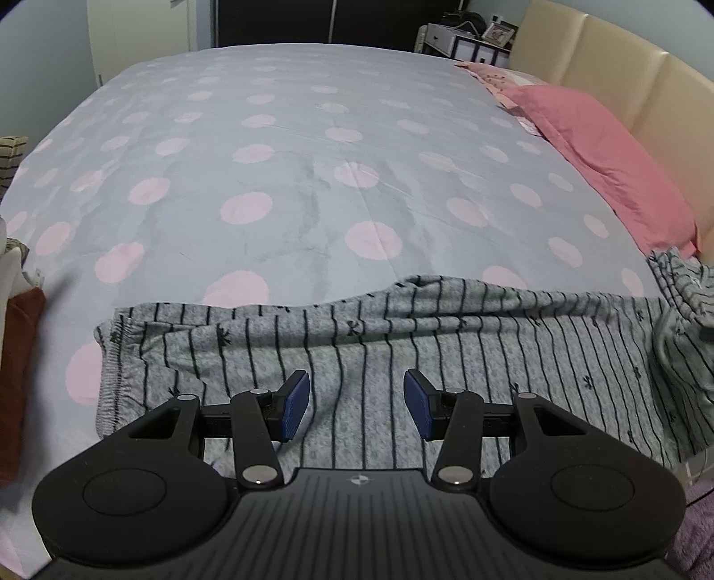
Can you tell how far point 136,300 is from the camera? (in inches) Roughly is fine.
13
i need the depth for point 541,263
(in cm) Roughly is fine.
46
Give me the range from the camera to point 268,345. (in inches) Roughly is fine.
12
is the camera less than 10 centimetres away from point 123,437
Yes.
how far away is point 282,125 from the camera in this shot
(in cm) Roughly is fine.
60
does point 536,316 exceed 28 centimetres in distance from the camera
Yes.
